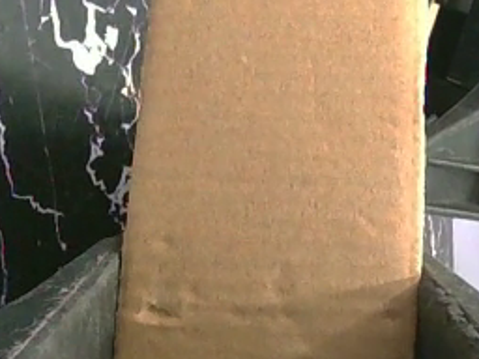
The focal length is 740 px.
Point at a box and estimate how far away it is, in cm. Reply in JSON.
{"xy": [272, 165], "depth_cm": 13.0}
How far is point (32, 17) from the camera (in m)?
0.207
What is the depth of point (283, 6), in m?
0.137
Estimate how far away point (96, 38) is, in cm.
23.2
